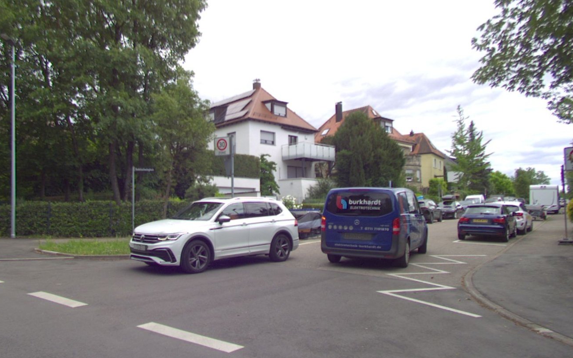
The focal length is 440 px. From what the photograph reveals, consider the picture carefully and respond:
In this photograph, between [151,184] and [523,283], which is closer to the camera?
[523,283]

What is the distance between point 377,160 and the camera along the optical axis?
141 ft

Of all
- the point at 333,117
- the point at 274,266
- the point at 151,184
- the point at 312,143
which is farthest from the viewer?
the point at 333,117

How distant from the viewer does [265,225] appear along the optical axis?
35.6 ft

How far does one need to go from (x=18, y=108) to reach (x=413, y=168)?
150 feet

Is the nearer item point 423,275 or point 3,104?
point 423,275

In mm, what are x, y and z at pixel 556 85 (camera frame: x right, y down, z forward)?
(5320, -1789, 9661)

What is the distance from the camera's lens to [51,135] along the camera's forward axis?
19.2 m

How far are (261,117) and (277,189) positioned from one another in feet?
23.1

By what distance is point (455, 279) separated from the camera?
30.1ft

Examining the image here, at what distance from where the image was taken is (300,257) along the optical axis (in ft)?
41.8

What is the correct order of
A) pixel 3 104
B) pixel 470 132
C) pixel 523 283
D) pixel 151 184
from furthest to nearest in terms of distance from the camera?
pixel 470 132 → pixel 151 184 → pixel 3 104 → pixel 523 283

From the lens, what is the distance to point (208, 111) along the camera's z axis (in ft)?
46.7

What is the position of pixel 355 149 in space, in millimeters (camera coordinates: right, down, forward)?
(6753, -2826, 45623)

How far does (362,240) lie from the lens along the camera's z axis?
9.69 metres

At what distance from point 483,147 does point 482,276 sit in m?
62.5

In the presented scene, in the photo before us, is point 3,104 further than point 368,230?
Yes

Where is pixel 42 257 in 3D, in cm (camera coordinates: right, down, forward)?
(-676, 212, 1140)

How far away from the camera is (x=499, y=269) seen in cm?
1037

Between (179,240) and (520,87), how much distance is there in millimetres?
7839

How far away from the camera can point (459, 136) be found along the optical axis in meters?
68.8

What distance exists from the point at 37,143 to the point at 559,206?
4355 centimetres

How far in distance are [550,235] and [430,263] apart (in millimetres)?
11679
